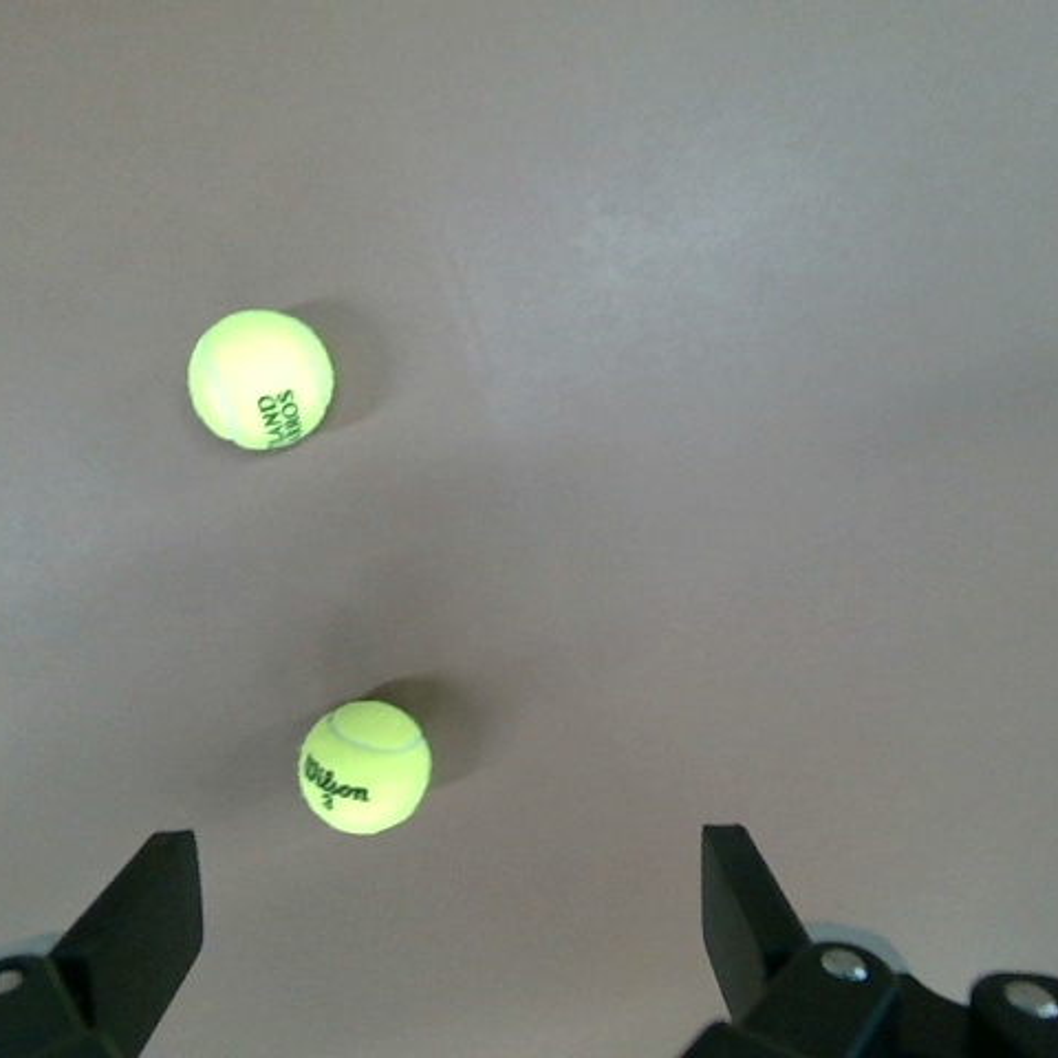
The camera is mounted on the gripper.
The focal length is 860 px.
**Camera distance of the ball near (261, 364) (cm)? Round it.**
approx. 39 centimetres

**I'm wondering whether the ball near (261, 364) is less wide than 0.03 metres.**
no

